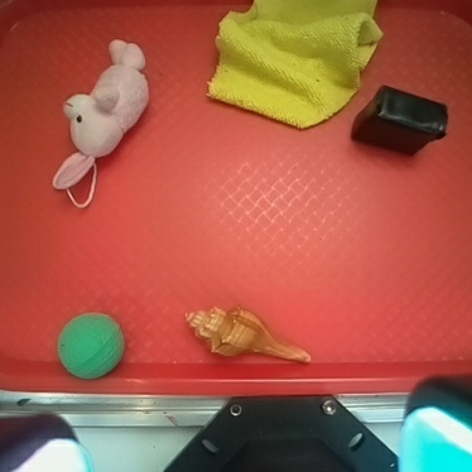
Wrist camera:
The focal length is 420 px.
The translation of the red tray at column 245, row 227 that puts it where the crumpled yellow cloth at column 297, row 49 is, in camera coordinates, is 4 cm to the right, 13 cm up and 0 cm back.
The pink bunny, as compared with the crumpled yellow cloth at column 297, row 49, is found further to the left in the image.
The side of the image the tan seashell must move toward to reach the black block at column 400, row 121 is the right.
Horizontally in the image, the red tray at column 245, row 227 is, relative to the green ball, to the right.
